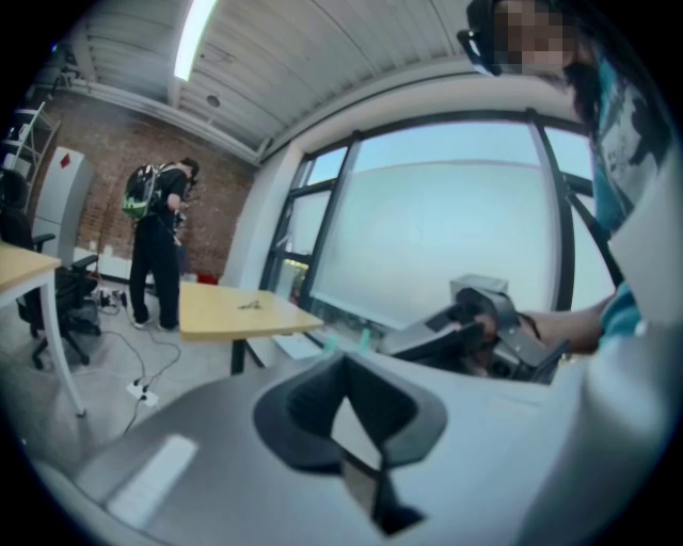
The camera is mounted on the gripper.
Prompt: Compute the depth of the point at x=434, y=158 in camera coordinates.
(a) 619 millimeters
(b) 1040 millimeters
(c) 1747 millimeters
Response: b

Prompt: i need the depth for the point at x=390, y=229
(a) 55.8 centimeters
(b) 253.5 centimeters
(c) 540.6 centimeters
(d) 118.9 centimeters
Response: d

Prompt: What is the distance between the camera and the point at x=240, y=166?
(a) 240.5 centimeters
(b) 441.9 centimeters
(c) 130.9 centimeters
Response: a

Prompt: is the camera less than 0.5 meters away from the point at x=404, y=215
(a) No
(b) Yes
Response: a

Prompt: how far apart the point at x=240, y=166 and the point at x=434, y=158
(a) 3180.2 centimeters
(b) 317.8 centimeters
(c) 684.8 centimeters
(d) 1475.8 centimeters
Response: b

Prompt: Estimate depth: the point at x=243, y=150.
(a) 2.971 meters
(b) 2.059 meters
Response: b

